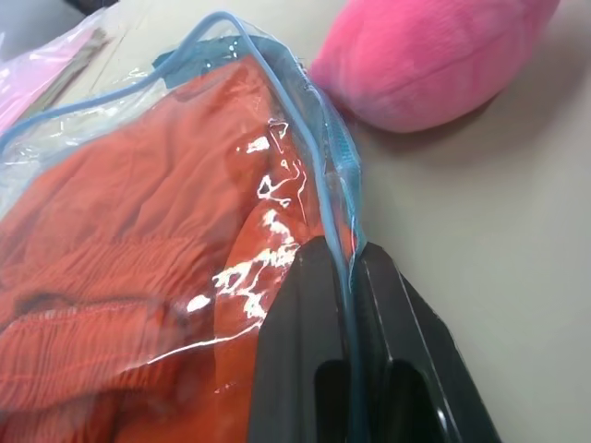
Operator: Give me the depth of the edging at x=319, y=157. I need it in cm. Leave out the unit.
Robot: 12.1
Operator: Can you tell how far the spot at pixel x=138, y=146 is from the camera (cm)? Leave out the unit.
Robot: 17.4
Operator: is the spot at pixel x=428, y=20 more distant from the lens than the spot at pixel x=279, y=139
True or false?
Robot: False
